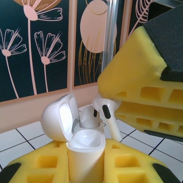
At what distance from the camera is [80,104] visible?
81.0 centimetres

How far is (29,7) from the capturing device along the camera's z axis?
19.55 inches

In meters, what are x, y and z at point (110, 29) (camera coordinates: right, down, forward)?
(0.099, -0.335, 0.817)

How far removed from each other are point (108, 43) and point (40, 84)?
447 millimetres

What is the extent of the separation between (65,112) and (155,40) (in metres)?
0.058

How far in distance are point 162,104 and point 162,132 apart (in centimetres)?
3.4

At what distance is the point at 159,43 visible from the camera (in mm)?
69

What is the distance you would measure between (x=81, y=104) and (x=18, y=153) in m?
0.434

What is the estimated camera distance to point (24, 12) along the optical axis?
488 millimetres

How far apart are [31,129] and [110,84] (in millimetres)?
545

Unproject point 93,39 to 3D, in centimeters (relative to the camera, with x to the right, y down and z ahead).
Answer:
(1.2, -26.3, 77.2)

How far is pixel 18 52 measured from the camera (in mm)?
505

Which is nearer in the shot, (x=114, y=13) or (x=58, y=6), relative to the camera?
(x=58, y=6)

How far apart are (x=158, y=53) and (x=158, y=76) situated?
11mm

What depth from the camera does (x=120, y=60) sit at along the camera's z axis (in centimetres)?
8.1

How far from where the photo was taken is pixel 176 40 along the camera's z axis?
0.222 ft

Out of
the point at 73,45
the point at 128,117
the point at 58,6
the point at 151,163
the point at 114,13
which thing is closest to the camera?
the point at 151,163

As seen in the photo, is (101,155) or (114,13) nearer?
(101,155)

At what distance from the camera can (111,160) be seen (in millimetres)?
65

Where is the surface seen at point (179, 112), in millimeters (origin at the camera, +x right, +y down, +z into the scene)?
(52, 12, 92)

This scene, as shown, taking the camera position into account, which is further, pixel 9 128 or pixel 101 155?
pixel 9 128

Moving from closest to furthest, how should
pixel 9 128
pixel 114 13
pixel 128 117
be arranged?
pixel 128 117 → pixel 9 128 → pixel 114 13

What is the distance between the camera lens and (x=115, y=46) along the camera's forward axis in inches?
32.72
